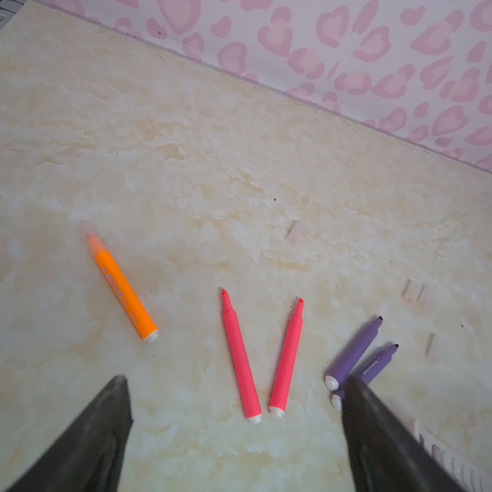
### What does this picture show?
Several colourful markers lie on a beige marbled surface, with the dark fingers of a gripper at the bottom of the view.

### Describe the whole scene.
A beige, marbled surface holds an orange marker on the left, two pink-red ones in the middle and two purple ones on the right. Behind them is a pale pink surface covered with a heart pattern. Two dark, blurry gripper fingers reach in from the bottom, and part of a white object with markings shows in the lower right corner.

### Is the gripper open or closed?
Open

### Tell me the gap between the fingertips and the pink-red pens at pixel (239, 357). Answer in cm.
Roughly 22.6 centimetres.

